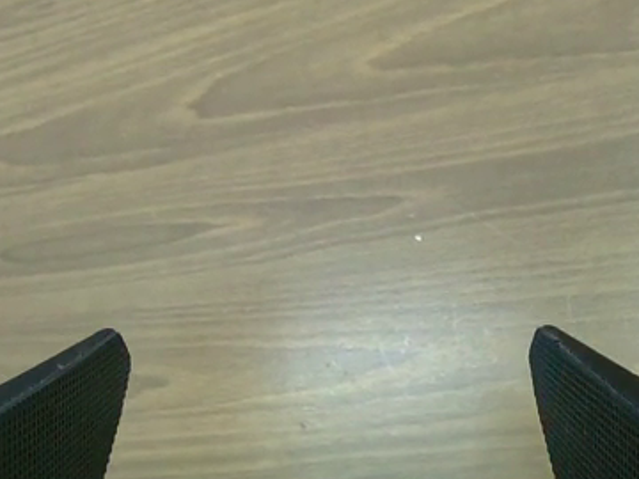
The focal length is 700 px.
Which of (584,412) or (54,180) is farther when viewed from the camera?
(54,180)

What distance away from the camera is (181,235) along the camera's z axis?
1.246ft

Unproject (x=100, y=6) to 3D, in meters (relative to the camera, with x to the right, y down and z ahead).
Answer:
(-0.136, -0.145, 0.442)

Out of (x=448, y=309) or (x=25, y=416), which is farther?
(x=448, y=309)

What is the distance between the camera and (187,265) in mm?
374

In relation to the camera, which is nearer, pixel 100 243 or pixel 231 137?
pixel 231 137

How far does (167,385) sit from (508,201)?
19.6cm

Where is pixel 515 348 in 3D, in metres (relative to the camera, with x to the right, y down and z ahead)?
(0.083, 0.046, 0.292)

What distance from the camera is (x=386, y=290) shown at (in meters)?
0.322

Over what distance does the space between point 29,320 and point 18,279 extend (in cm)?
2.8

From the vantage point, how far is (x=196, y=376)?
1.175 ft

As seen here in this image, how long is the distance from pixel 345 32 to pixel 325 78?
2.6cm

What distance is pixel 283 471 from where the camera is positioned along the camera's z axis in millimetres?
327

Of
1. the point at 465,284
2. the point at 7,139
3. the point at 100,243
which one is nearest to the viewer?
the point at 465,284

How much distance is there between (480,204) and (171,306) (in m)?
0.171

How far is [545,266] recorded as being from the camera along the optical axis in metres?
0.293

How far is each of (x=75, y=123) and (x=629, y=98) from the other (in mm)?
313

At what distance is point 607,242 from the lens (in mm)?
284

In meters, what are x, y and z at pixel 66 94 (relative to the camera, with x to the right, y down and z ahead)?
(-0.156, -0.089, 0.440)

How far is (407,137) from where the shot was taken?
333 millimetres

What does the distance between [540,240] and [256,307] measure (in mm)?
142

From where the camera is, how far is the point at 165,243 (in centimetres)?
38.3

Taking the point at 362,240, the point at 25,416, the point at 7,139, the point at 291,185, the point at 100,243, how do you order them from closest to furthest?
the point at 25,416 < the point at 362,240 < the point at 291,185 < the point at 100,243 < the point at 7,139
